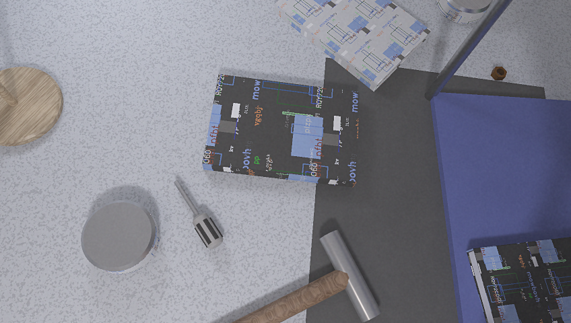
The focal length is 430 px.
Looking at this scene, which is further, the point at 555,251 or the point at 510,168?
the point at 510,168

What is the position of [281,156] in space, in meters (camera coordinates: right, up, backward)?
(-0.006, 0.007, -0.573)

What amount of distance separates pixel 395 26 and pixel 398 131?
17.5 cm

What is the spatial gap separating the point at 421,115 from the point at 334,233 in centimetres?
23.9

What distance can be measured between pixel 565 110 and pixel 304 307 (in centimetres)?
49.8

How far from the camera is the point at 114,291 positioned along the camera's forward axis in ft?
1.673

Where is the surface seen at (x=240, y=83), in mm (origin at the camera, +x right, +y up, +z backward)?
(-64, 111, -610)

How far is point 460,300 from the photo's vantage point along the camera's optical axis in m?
0.530

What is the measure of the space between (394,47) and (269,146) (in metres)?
0.258

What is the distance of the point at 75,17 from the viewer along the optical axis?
65.3 cm

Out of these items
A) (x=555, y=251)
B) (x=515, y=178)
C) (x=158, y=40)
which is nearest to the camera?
(x=555, y=251)

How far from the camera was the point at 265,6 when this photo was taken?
2.273 feet

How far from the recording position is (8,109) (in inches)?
22.49

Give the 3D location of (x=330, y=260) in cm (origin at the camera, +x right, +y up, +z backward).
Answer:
(5.6, -12.3, -53.2)

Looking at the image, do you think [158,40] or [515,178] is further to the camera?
[158,40]

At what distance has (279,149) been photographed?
1.890 feet

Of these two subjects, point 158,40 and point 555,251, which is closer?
point 555,251

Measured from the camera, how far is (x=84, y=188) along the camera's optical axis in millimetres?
554

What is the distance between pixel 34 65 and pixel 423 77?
1.895 ft

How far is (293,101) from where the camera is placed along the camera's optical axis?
23.87 inches

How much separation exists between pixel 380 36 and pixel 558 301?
1.416 feet

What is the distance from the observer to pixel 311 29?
65.7 centimetres

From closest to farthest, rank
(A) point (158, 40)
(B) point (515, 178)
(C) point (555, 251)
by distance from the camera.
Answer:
(C) point (555, 251) → (B) point (515, 178) → (A) point (158, 40)
